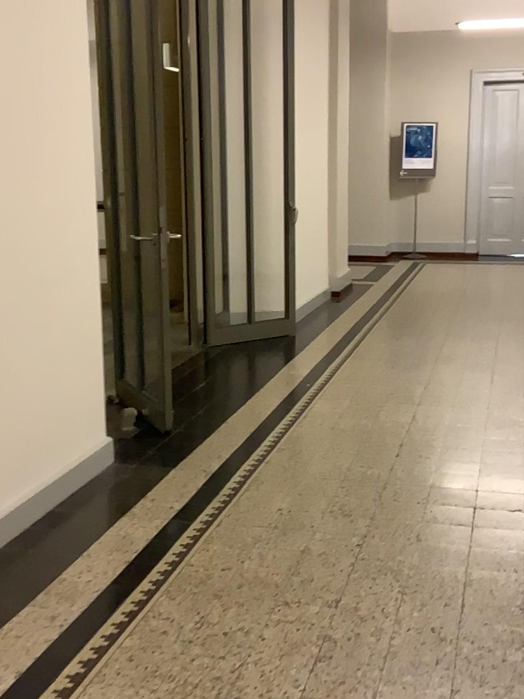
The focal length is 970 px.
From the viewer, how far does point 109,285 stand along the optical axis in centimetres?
459

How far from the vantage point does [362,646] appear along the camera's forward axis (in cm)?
292

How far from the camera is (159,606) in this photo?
3195 mm

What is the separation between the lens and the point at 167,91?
4.90 metres

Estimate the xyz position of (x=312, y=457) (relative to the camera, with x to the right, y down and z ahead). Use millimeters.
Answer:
(241, 514, 4612)

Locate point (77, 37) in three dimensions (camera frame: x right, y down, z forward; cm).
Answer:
(-81, -137, 423)

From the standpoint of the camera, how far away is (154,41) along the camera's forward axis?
471 cm

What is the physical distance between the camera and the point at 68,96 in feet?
13.7

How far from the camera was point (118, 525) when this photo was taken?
12.7 ft

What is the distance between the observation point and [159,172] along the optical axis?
4.86 meters

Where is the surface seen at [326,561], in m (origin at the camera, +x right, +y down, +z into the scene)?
(0.23, 0.77, 3.52)

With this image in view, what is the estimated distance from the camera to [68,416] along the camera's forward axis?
435 cm
